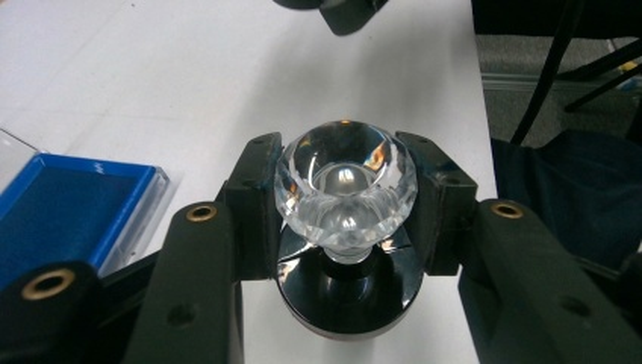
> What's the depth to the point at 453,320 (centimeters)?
Approx. 14.8cm.
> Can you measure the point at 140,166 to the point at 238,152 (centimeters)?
Approx. 5.8cm.
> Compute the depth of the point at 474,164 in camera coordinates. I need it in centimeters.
Approx. 19.4cm.
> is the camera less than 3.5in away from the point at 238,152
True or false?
False.
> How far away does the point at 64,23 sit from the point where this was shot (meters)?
Approx. 0.329m.
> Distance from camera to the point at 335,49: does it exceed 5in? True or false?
True.
